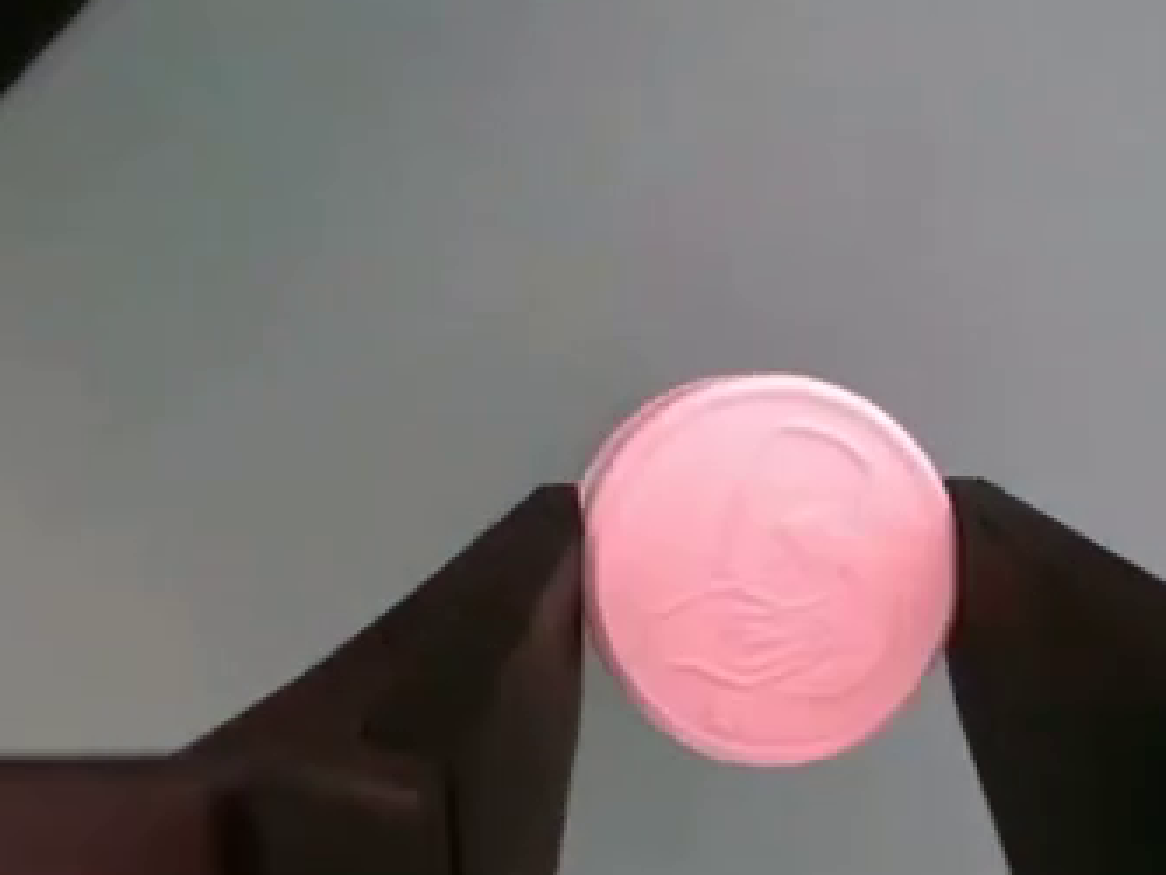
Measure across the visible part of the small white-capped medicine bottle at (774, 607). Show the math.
Real size ≈ 3.4 cm
Edge pixels: (758, 377), (785, 765)
Apparent size = √((785 − 758)² + (765 − 377)²) = 389 px
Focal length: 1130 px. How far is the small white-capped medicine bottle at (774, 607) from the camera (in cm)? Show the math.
Depth = focal length × real size / apparent size = 1130 × 3.4 / 389 = 9.9 cm
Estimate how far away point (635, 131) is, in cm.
17.2
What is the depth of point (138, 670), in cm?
16.1
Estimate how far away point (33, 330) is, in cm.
16.5
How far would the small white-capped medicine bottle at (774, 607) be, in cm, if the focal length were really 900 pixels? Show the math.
Depth = focal length × real size / apparent size = 900 × 3.4 / 389 = 7.9 cm
